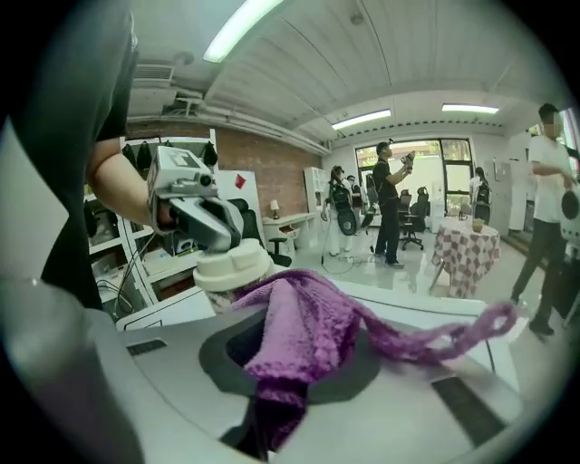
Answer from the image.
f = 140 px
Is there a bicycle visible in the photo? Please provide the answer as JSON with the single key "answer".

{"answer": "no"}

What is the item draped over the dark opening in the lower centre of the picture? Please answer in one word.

Cloth

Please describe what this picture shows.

The picture shows a wide-angle view of an indoor workspace with a purple cloth hanging over a dark opening in a grey surface, a person's arm with a gripper-like device on the left, and several people standing in the background.

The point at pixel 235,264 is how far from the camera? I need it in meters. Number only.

0.12

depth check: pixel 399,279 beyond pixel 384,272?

no

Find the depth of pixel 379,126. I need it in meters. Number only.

2.87

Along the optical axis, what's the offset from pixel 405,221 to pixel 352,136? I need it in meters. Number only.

1.30

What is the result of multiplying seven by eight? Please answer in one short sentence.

Seven multiplied by eight is fifty-six.

